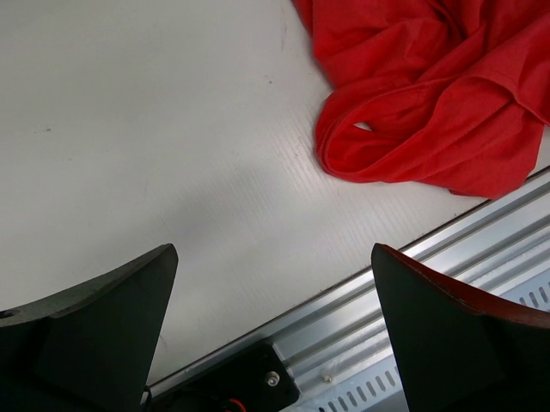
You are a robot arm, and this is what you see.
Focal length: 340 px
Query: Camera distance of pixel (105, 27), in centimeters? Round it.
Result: Approximately 31 centimeters.
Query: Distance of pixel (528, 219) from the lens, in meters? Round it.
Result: Approximately 0.33 meters.
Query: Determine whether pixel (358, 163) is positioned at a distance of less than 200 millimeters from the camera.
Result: No.
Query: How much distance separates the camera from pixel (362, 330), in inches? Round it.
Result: Approximately 13 inches.
